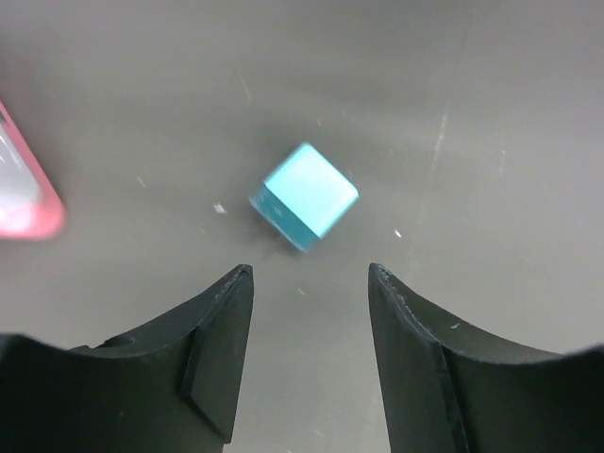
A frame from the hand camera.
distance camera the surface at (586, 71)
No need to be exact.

Roughly 207 mm.

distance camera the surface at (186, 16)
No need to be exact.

Roughly 220 mm.

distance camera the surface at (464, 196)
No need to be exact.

Roughly 213 mm.

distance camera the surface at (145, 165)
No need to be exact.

Roughly 224 mm.

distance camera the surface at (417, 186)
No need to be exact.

Roughly 214 mm.

